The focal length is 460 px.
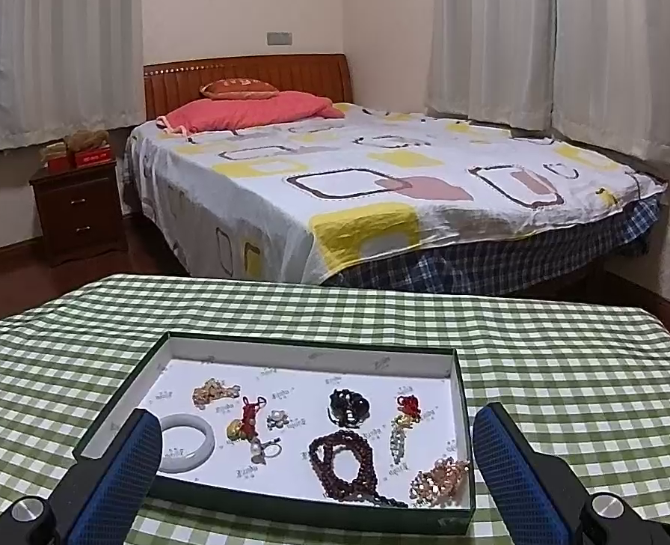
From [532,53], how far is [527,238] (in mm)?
1119

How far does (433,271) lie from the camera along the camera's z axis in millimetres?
861

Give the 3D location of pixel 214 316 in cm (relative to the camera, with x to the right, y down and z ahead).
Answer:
(-17.4, 6.3, 64.9)

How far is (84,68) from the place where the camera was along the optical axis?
204.9 centimetres

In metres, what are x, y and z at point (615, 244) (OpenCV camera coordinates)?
(0.921, -0.101, 1.301)

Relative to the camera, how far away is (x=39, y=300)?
1.735 metres

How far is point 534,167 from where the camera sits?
4.206 feet

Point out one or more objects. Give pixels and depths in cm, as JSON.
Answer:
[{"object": "bed", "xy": [387, 197], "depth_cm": 88.6}]

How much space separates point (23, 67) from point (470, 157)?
2229 millimetres

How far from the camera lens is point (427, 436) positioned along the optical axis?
1.310ft

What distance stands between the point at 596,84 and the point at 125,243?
7.699 feet

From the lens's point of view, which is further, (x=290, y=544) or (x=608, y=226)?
(x=608, y=226)

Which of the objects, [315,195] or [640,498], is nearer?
[640,498]

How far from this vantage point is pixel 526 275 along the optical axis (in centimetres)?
108.3

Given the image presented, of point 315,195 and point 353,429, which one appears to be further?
point 315,195

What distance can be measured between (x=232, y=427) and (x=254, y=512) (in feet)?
0.347

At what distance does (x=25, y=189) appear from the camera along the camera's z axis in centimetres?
215.4

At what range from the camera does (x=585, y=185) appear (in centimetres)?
124.3
